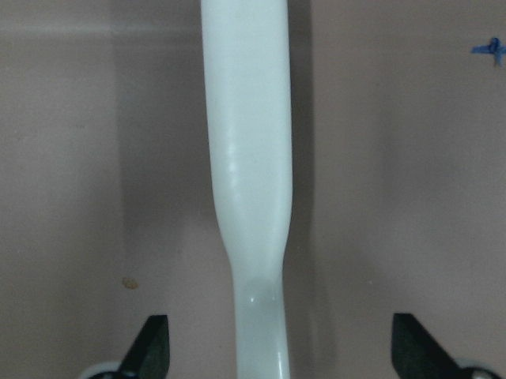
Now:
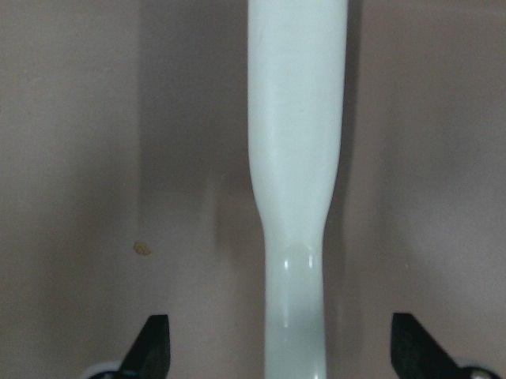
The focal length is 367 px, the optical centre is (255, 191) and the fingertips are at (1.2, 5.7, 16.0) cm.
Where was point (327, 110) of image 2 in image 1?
[278, 159]
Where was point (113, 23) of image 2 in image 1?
[92, 84]
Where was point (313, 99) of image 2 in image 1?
[264, 152]
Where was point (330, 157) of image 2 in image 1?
[284, 198]
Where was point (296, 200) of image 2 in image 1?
[256, 238]
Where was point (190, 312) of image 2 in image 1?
[177, 338]
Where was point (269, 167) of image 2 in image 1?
[231, 211]
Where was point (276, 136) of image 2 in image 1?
[235, 185]
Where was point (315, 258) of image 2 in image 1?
[275, 287]
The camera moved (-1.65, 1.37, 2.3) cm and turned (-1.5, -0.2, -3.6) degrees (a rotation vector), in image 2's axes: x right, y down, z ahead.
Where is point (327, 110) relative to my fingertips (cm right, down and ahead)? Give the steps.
Match in image 1: (278, 159)
Lens distortion: small
With the camera's turn undone = (278, 159) rotated by (1.5, 0.2, 3.6) degrees = (282, 151)
Parallax in x = 282 − 327 = -45 px
Pixels from centre = 282 − 255 = 27 px
Depth = (focal length × move right − pixels from centre × move ahead) ÷ parallax = (367 × (-1.65) − 27 × 2.3) ÷ (-45) = (-605.55 − 62.1) ÷ (-45) = -667.65 ÷ (-45) = 14.8 cm
Right of the camera = (x − centre x) × depth ÷ focal length = (327 − 255) × 14.8 ÷ 367 = 2.9 cm
Down from the camera = (y − centre y) × depth ÷ focal length = (110 − 191) × 14.8 ÷ 367 = -3.3 cm
Offset = (right, down, depth) − fingertips = (2.9, -3.3, 14.8) − (1.2, 5.7, 16.0) = (1.7, -9.0, -1.2) cm
Would closing now pinch that exact spot? no
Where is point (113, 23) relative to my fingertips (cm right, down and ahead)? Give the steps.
Match in image 1: (92, 84)
Lens distortion: small
With the camera's turn undone = (92, 84) rotated by (1.5, 0.2, 3.6) degrees = (100, 64)
Parallax in y = 64 − 23 = 41 px
Pixels from centre = 64 − 191 = -127 px
Depth = (focal length × move down − pixels from centre × move ahead) ÷ parallax = (367 × 1.37 − (-127) × 2.3) ÷ 41 = (502.79 − (-292.1)) ÷ 41 = 794.89 ÷ 41 = 19.4 cm
Right of the camera = (x − centre x) × depth ÷ focal length = (113 − 255) × 19.4 ÷ 367 = -7.5 cm
Down from the camera = (y − centre y) × depth ÷ focal length = (23 − 191) × 19.4 ÷ 367 = -8.9 cm
Offset = (right, down, depth) − fingertips = (-7.5, -8.9, 19.4) − (1.2, 5.7, 16.0) = (-8.7, -14.6, 3.4) cm
Would closing now pinch that exact spot? no
